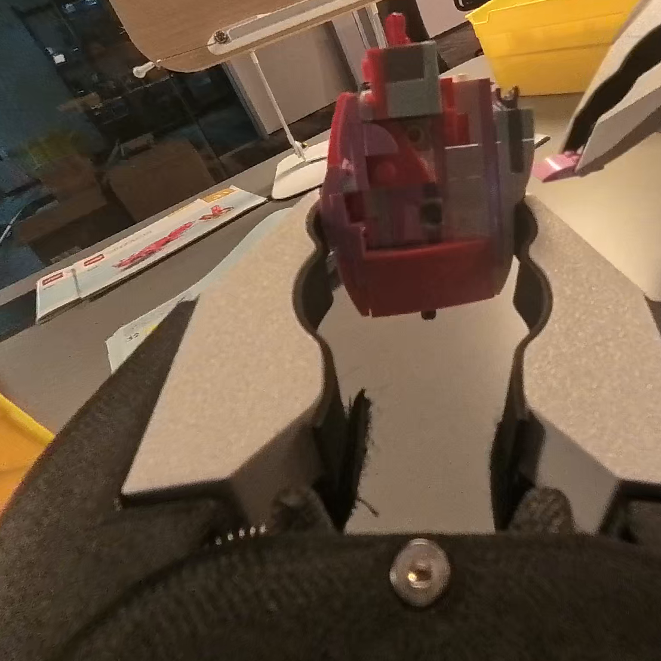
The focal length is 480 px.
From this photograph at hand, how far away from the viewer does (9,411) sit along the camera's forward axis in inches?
8.36

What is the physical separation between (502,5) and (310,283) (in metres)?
0.566

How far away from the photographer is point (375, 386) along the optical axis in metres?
0.253

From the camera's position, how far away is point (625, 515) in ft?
0.198

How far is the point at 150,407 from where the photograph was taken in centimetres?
8.1

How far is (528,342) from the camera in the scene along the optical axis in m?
0.084

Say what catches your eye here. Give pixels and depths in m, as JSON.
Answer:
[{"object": "brick model", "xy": [414, 205], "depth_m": 0.113}]

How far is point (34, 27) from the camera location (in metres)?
4.422

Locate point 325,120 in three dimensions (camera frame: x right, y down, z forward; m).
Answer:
(-0.011, -1.718, 3.748)

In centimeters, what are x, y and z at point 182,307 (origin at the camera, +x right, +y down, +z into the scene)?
(-2.6, -0.6, 9.9)

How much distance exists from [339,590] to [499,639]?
0.053 ft

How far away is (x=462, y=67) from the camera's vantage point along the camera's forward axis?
2.325 ft

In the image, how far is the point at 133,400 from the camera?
0.273ft
